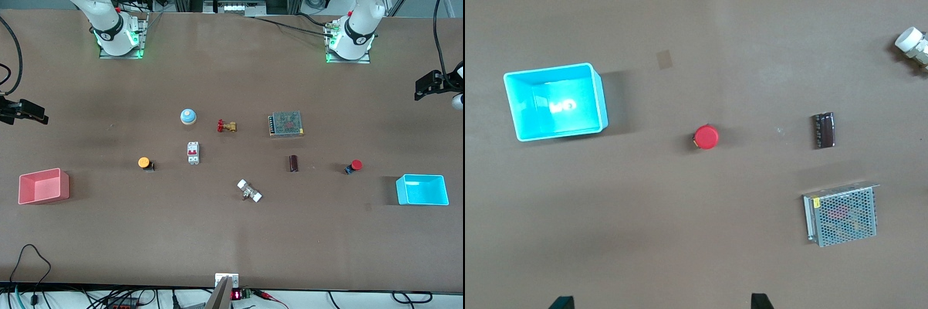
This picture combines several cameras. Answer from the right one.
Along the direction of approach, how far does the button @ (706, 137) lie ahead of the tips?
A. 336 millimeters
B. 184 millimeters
A
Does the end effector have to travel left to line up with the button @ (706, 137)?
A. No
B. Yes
A
